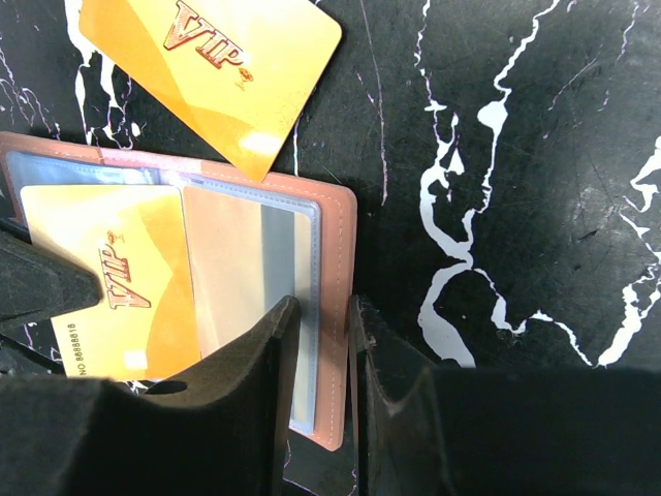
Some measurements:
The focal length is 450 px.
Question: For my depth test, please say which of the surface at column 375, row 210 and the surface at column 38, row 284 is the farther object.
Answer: The surface at column 38, row 284.

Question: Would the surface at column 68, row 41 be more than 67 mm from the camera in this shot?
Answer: Yes.

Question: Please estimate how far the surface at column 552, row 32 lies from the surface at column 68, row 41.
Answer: 158 mm.

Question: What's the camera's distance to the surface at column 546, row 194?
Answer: 114 mm.

